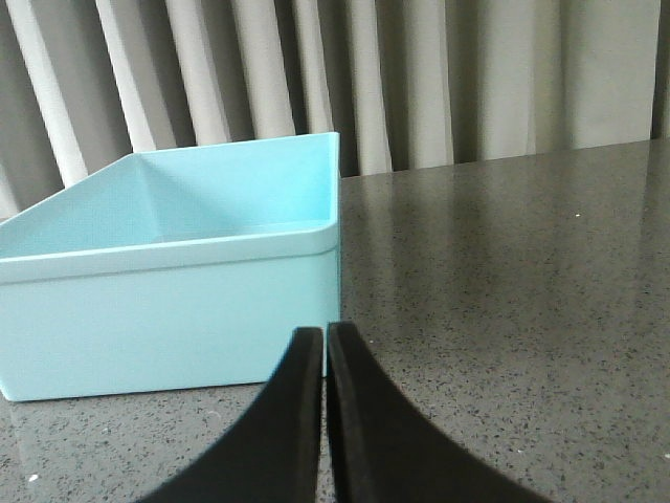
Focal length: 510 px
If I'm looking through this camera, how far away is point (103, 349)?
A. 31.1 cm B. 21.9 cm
A

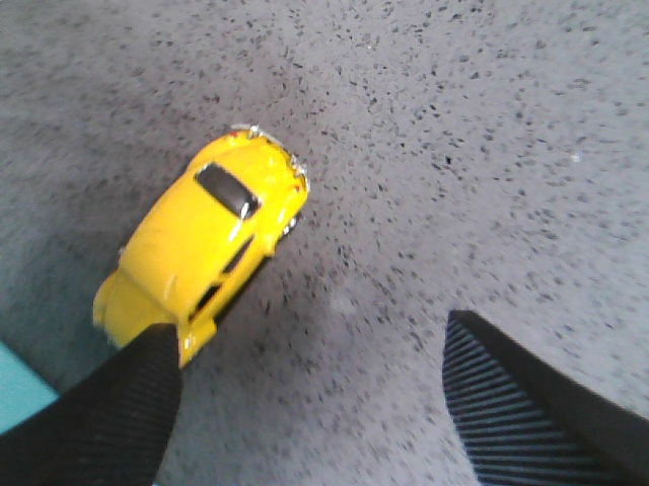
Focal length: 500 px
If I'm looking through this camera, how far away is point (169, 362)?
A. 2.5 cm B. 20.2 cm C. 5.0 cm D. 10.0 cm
D

